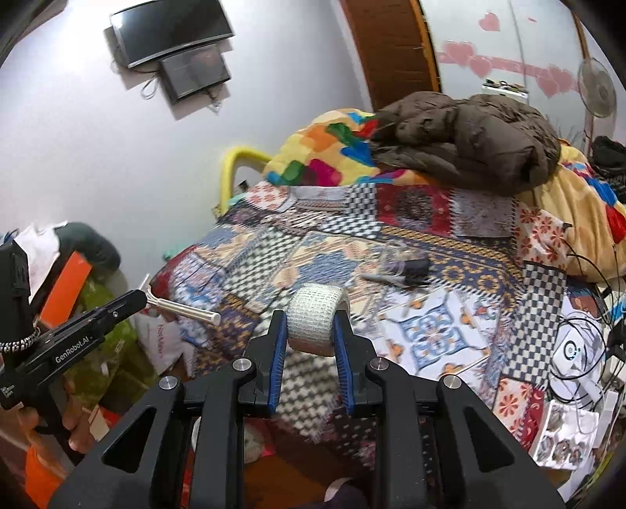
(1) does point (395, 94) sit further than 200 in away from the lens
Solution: No.
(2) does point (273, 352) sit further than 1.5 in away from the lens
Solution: Yes.
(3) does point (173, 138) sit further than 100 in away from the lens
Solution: No.
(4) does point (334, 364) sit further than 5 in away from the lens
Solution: Yes.
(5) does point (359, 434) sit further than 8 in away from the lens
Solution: Yes.
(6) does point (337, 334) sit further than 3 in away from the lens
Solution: Yes.
